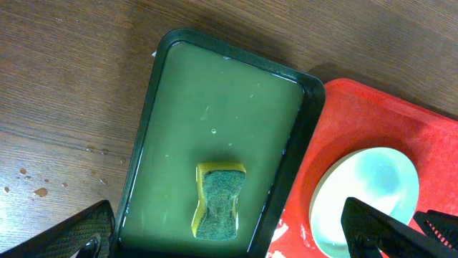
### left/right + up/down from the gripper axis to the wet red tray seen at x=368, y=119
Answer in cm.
right: 20.0 and down: 6.1

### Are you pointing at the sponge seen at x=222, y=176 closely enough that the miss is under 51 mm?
no

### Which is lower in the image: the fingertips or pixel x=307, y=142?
the fingertips

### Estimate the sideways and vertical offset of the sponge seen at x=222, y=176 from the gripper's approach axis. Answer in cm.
left: 0.8 and down: 9.4

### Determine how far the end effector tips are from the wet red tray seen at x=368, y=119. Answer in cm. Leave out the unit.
31.4

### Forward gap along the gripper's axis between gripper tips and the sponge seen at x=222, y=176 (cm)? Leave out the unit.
14.5

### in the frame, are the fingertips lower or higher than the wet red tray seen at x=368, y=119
lower

